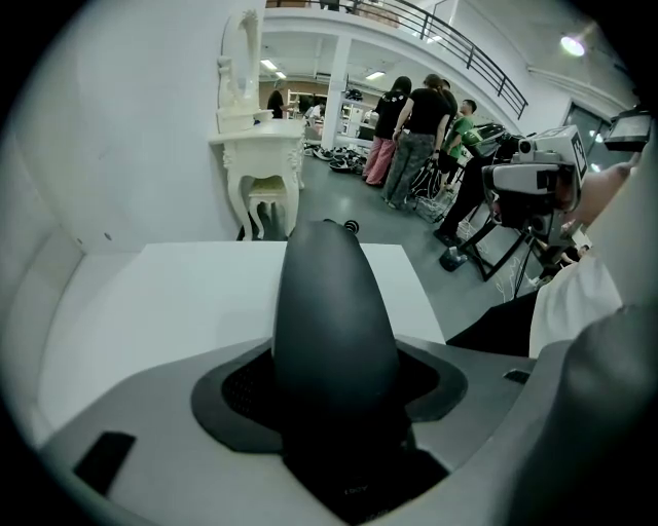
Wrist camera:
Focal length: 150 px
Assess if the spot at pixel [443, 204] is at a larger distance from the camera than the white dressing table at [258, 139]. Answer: Yes
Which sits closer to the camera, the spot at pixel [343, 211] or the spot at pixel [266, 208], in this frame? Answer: spot at pixel [266, 208]
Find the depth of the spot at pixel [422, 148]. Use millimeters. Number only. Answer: 1126
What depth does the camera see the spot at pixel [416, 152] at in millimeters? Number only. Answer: 1172
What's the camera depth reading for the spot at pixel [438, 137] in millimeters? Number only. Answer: 1024
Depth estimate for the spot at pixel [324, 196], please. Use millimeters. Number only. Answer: 1570
